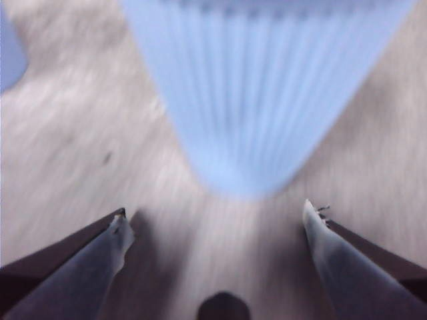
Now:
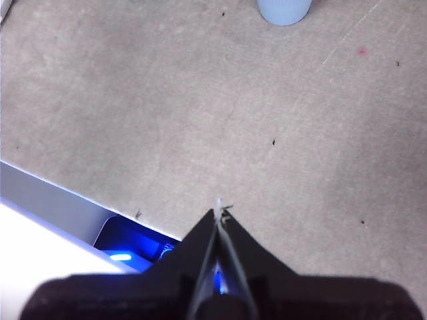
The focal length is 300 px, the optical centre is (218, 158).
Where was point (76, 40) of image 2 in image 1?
out of view
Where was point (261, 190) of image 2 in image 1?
out of view
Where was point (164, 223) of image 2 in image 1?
out of view
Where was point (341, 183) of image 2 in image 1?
out of view
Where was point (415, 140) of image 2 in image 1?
out of view
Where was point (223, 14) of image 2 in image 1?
[107, 160]
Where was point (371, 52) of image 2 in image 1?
out of view
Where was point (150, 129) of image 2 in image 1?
out of view
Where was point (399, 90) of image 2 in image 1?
out of view
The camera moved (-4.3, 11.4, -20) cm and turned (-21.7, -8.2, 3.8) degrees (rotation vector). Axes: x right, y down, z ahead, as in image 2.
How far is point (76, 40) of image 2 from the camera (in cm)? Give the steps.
Match in image 1: out of view, so can't triangulate
Depth by eye ≈ 37.7 cm
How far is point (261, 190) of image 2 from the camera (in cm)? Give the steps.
Match in image 1: out of view, so can't triangulate
Depth by eye ≈ 30.5 cm
